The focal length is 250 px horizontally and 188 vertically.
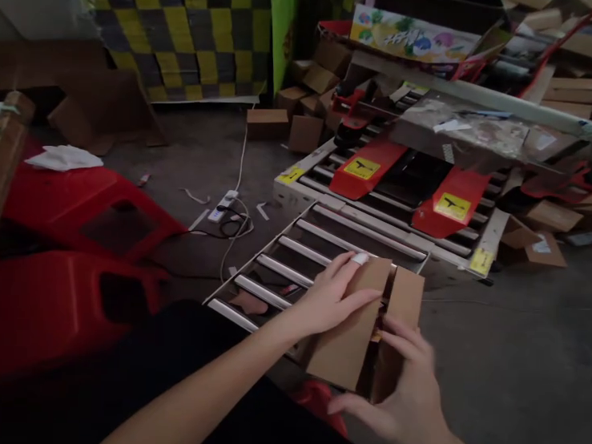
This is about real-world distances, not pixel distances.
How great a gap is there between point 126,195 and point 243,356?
70.6cm

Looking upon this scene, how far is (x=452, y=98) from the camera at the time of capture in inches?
17.91

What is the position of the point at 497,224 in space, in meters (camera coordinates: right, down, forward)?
(0.474, 0.007, 0.597)

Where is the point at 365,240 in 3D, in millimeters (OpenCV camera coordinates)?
(173, 60, 626)

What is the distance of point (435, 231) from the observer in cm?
52.2

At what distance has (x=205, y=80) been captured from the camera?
1368 mm

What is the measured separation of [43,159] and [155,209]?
0.311 metres

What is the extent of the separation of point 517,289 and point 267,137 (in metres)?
1.528

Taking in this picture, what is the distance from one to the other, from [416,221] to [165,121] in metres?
1.490

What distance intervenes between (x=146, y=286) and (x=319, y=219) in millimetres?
627

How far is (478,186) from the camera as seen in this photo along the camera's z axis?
0.522 meters

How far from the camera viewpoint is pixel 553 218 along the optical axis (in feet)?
3.413

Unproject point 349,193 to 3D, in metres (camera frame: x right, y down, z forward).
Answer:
(0.118, -0.082, 0.566)

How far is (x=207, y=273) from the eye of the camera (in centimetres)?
100.1

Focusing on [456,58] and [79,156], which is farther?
[79,156]

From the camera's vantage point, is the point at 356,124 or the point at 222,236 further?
the point at 222,236

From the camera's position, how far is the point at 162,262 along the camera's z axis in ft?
3.348

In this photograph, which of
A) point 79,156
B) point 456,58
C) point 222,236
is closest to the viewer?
point 456,58

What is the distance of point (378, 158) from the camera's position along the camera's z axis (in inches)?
22.99

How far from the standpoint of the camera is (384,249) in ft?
2.016

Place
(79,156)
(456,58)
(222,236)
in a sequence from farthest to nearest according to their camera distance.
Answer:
1. (222,236)
2. (79,156)
3. (456,58)

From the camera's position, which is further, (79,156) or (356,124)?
(79,156)

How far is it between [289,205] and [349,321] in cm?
43.7
